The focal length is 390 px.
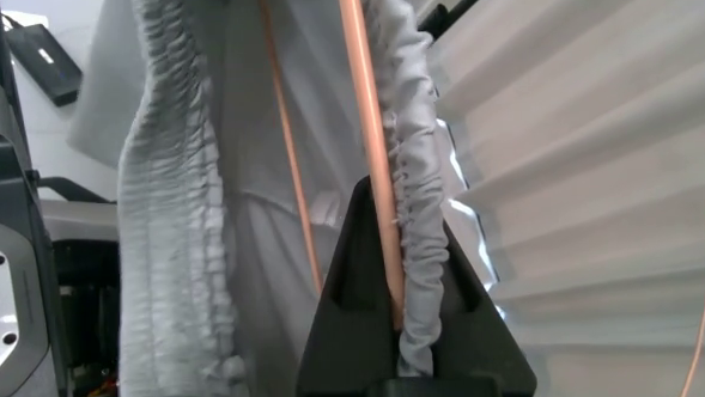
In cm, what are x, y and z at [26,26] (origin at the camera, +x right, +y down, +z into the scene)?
(-85.8, -45.3, 103.3)

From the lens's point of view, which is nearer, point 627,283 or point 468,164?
point 627,283

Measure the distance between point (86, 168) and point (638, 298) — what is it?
1583 mm

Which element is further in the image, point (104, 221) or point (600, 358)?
point (600, 358)

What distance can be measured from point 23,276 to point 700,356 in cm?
141.0

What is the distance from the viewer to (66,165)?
0.994 meters

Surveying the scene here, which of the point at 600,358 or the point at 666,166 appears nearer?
the point at 666,166

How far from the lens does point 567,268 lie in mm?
1332

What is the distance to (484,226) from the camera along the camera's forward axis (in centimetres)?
163.5

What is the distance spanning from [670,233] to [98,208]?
4.636 feet

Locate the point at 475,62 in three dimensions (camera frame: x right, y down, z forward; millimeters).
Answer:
(489, -539, 1545)

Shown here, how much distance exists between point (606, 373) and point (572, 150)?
732 millimetres

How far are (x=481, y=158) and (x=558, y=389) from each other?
90.7 centimetres

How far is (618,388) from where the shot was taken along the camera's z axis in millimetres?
1201

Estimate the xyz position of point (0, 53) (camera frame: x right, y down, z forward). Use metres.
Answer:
(-0.313, -0.129, 0.349)

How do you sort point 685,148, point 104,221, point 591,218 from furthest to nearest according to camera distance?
point 591,218 → point 685,148 → point 104,221

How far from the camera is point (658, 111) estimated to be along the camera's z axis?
1039 mm

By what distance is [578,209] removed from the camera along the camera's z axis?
1.275 m

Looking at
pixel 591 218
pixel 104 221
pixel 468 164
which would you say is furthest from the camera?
pixel 468 164

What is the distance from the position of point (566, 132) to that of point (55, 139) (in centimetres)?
149.9

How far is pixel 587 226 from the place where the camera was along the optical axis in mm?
1256

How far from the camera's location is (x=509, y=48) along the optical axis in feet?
4.522

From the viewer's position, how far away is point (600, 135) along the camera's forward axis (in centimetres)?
118.2
